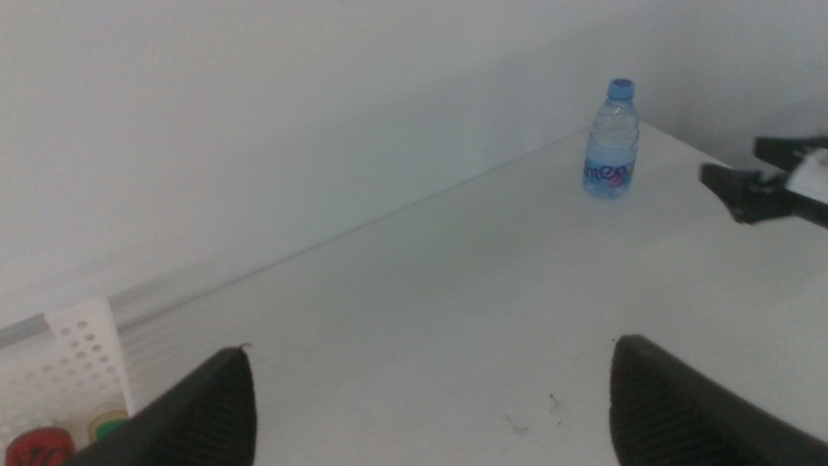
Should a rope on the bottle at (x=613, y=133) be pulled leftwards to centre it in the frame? yes
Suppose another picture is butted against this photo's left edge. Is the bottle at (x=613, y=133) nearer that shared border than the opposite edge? no
